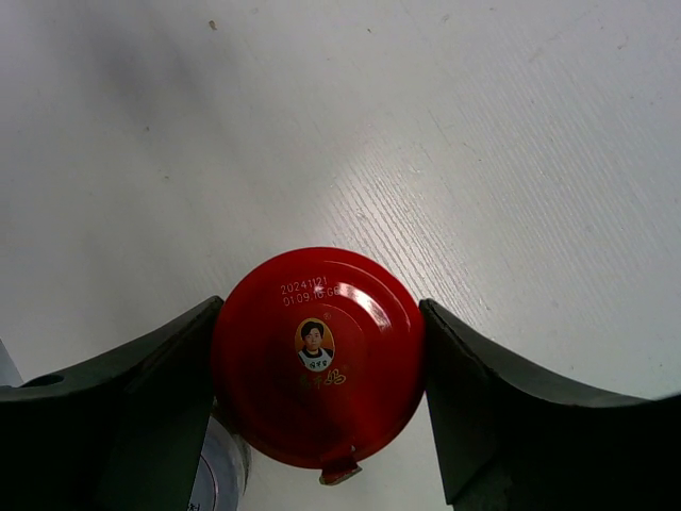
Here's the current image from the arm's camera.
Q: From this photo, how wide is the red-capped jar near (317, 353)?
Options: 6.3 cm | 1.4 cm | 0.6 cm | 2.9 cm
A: 6.3 cm
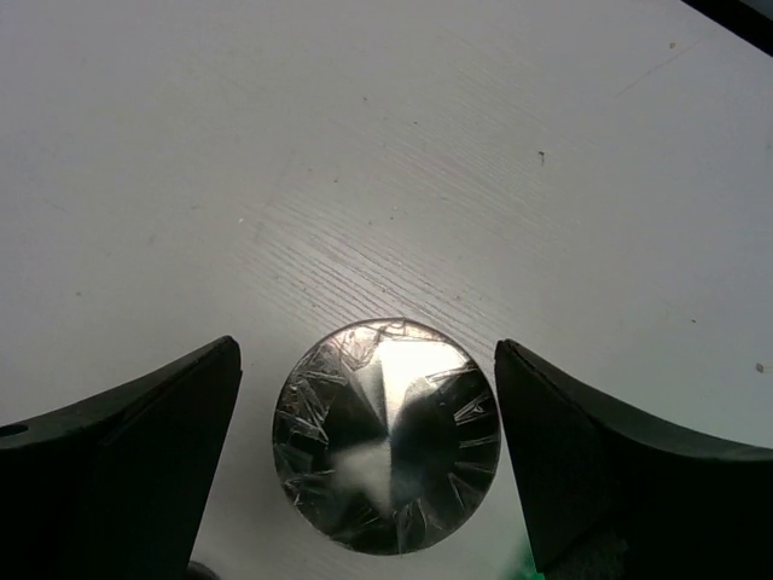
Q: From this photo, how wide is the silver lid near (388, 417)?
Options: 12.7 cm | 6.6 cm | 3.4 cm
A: 6.6 cm
